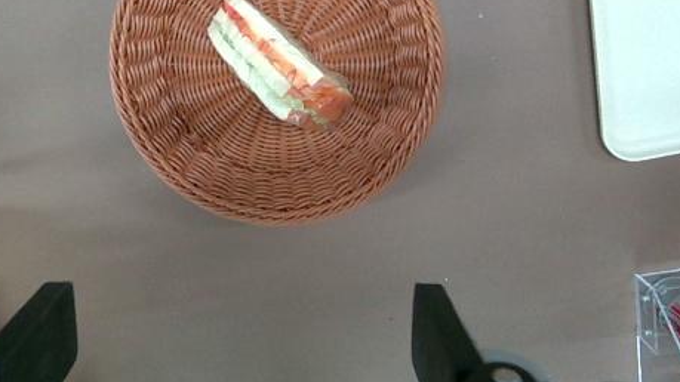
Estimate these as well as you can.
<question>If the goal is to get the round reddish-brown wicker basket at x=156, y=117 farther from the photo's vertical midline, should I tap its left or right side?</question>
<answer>right</answer>
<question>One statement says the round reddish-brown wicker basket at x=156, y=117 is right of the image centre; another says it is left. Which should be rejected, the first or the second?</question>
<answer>the first</answer>
